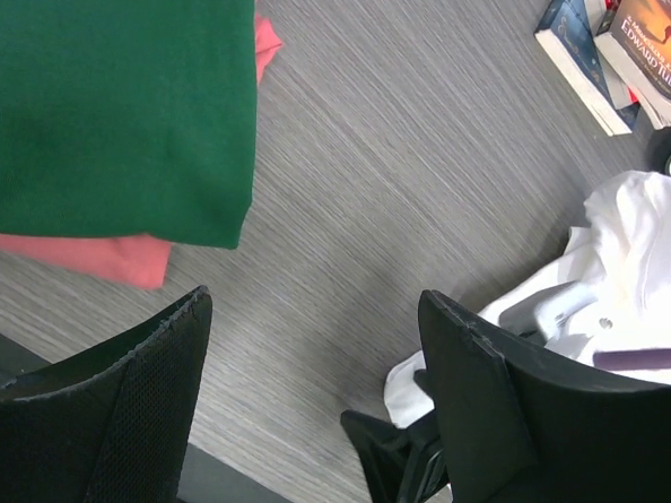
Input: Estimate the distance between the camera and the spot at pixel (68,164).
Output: It's about 17.4 cm away.
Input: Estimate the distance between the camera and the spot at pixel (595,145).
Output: 45.4 cm, roughly.
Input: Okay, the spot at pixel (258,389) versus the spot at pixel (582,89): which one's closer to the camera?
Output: The nearer one is the spot at pixel (258,389).
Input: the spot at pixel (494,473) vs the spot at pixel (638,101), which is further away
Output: Farther: the spot at pixel (638,101)
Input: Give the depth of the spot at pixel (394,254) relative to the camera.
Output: That's 33.8 cm.
